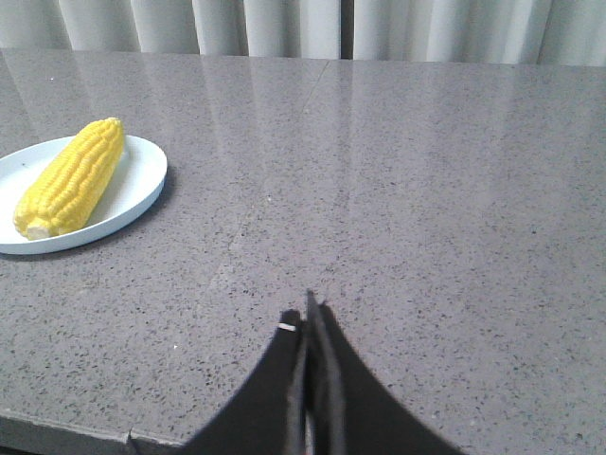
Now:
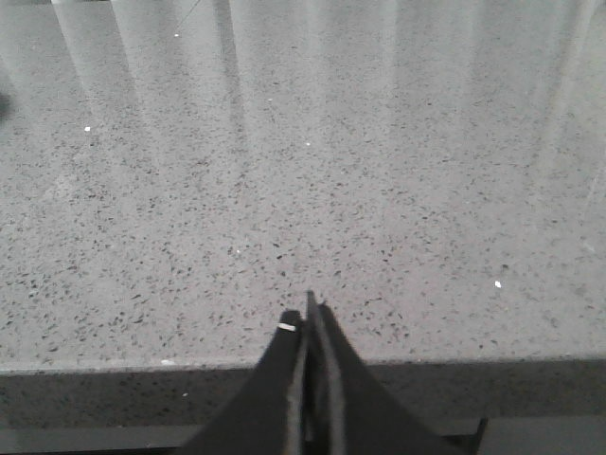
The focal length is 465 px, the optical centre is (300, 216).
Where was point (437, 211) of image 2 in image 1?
[529, 364]
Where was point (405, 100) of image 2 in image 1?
[512, 224]
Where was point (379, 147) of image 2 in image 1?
[482, 278]
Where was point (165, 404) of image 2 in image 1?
out of view
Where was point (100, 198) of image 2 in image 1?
[252, 295]
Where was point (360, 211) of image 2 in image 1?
[460, 350]
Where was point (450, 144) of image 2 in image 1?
[549, 286]
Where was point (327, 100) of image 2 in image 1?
[438, 212]
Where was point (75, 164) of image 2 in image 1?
[231, 254]
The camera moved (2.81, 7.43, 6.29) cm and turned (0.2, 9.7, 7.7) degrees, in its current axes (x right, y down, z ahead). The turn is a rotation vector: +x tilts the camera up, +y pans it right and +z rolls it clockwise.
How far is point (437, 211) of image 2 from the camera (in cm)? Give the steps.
Same point in image 1: (529, 364)
Lens distortion: small
Without the rotation = (529, 364) rotated by (-0.2, -9.7, -7.7) degrees = (454, 331)
Parallax in y = 331 - 211 = 120 px
Pixels from centre = 331 - 216 = 115 px
Depth = (focal length × move down - pixels from centre × move ahead) / parallax = (465 × 7.43 - 115 × 6.29) / 120 = (3454.95 - 723.35) / 120 = 2731.6 / 120 = 22.8 cm
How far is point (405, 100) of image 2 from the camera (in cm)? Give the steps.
Same point in image 1: (512, 224)
Lens distortion: small
Without the rotation = (512, 224) rotated by (-0.2, -9.7, -7.7) degrees = (422, 203)
Parallax in y = 203 - 100 = 103 px
Pixels from centre = 203 - 216 = -13 px
Depth = (focal length × move down - pixels from centre × move ahead) / parallax = (465 × 7.43 - (-13) × 6.29) / 103 = (3454.95 - (-81.77)) / 103 = 3536.72 / 103 = 34.3 cm
